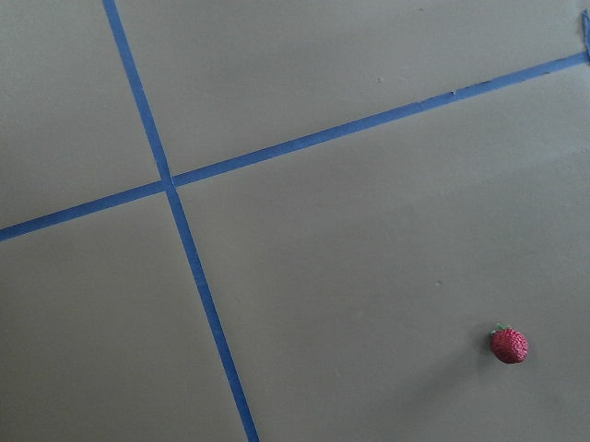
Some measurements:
- How far away from the viewer does the surface at (285,386) sit, in inches? Round it. Answer in JSON.
- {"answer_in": 15}
- Is the gap between the camera and the surface at (539,383) smaller than 30 inches? Answer in JSON.
- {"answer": true}
- What distance separates the surface at (539,383) from the surface at (550,325), in inches? Round it. Answer in JSON.
- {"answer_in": 2}
